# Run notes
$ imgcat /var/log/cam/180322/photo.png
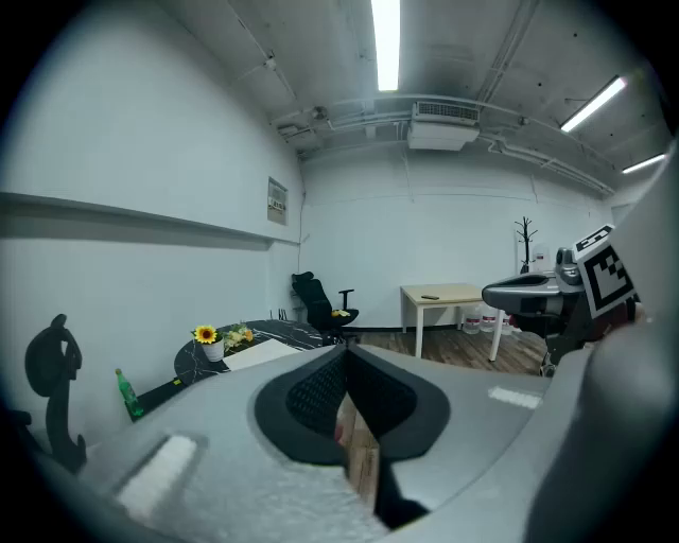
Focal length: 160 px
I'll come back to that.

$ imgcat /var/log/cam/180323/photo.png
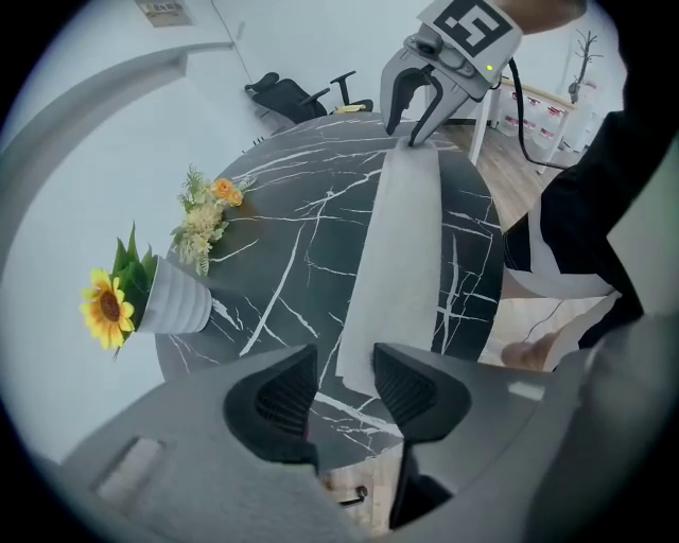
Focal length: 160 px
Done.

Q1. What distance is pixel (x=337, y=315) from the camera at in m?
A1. 0.15 m

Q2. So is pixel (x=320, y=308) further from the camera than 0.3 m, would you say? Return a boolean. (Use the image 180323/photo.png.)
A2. False

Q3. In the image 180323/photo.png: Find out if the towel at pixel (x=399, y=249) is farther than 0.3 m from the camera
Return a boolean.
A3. False

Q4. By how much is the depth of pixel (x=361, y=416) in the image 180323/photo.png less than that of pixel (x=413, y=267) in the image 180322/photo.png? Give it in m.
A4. 2.13 m

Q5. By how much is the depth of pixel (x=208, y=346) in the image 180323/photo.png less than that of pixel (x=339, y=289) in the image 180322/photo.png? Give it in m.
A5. 2.28 m

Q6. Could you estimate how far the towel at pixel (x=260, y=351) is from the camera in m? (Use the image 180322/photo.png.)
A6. 0.68 m

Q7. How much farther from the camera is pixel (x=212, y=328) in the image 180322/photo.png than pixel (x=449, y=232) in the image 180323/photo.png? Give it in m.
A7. 0.42 m

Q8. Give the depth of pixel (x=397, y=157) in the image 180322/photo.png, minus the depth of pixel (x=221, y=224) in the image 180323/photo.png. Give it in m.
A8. 1.92 m

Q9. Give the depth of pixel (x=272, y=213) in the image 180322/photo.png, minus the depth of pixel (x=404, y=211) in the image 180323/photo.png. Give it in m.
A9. 1.63 m

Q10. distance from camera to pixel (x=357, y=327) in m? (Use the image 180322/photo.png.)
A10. 2.44 m

